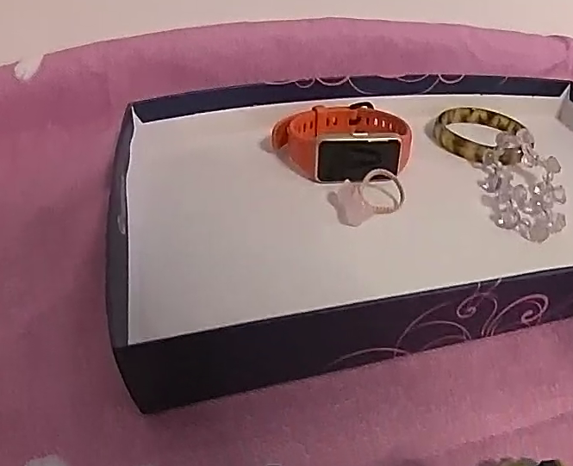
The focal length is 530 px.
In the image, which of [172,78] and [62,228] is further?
[172,78]

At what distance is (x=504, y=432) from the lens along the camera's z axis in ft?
0.494

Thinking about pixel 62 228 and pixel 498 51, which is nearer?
pixel 62 228

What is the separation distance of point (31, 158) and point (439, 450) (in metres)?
0.303

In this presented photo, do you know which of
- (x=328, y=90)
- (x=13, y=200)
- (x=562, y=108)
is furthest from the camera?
(x=562, y=108)

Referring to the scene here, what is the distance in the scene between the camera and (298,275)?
8.33 inches

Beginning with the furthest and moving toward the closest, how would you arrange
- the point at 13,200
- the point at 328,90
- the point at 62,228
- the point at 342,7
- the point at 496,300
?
the point at 342,7
the point at 328,90
the point at 13,200
the point at 62,228
the point at 496,300

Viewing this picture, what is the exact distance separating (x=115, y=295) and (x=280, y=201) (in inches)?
4.22

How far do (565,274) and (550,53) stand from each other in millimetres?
312

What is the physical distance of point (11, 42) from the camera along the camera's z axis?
34.3 centimetres

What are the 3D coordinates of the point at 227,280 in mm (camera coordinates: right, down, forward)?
(-24, 18, 211)

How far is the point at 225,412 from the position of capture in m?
0.162

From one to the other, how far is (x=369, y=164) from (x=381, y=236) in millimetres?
46

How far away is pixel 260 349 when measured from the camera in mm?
157

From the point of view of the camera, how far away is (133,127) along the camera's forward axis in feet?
0.953

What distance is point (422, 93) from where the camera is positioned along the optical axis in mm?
324

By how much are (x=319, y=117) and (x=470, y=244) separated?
0.384 feet

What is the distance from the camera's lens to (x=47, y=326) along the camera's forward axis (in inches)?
7.77

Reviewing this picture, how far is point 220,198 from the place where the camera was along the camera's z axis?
0.839ft

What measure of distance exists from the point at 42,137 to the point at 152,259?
191 mm

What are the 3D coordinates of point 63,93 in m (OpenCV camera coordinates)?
(-0.162, -0.104, 0.349)

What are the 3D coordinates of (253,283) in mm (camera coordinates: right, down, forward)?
(-13, 20, 209)

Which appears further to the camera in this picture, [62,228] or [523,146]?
[523,146]
